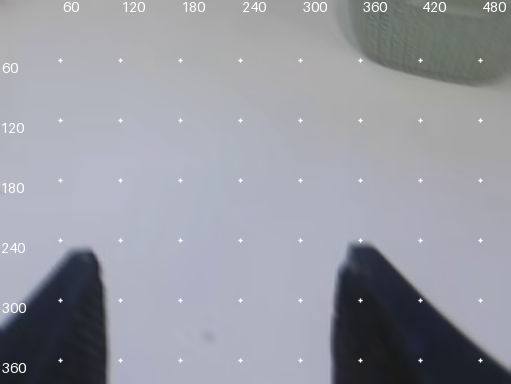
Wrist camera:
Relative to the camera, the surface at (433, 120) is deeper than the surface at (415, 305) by 460 millimetres.
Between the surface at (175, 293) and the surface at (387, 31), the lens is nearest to the surface at (175, 293).
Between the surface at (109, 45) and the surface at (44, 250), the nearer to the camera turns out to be the surface at (44, 250).
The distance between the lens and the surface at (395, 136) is 549 millimetres.
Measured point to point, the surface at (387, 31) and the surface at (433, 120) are 76 millimetres apart.
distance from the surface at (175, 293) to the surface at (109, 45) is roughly 245 millimetres
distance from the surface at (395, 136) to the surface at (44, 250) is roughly 257 millimetres
